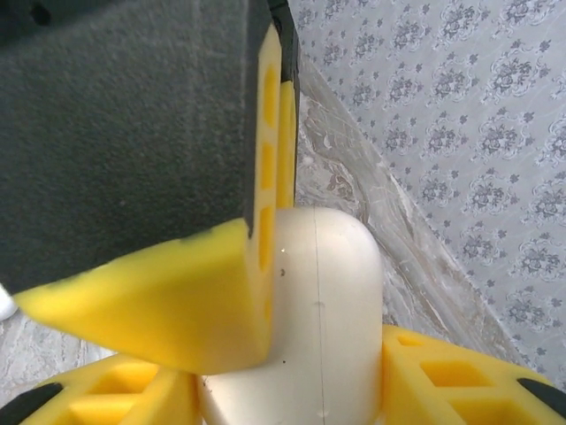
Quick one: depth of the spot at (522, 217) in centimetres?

50.0 centimetres

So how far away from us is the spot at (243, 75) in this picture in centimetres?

4.1 centimetres

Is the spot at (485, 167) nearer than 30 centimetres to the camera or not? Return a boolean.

false

